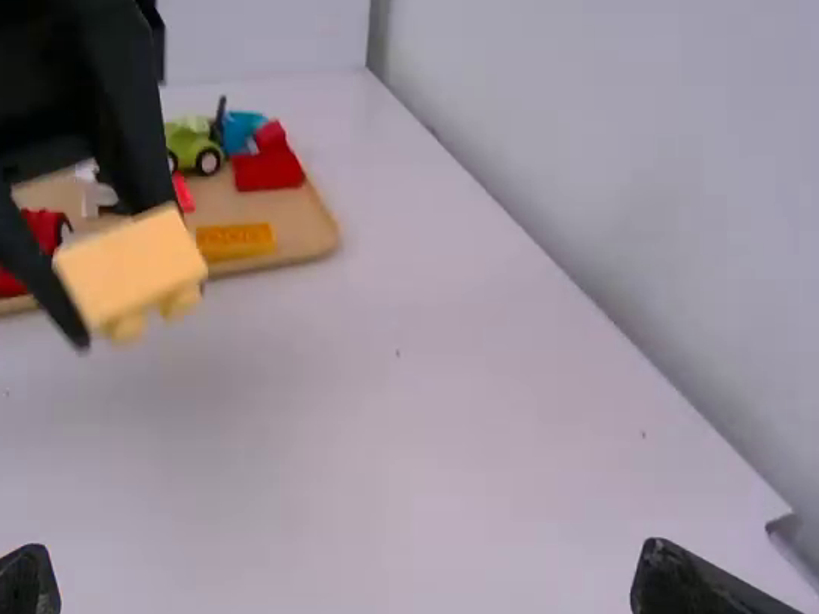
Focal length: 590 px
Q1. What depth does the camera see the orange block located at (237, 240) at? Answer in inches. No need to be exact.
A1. 19 in

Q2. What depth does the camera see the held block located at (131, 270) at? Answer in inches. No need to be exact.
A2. 6 in

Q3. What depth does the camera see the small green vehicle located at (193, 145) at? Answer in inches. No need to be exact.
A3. 22 in

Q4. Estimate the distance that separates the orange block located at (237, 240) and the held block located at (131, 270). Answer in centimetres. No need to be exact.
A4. 33 cm

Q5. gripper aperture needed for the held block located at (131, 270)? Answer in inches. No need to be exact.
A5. 1 in

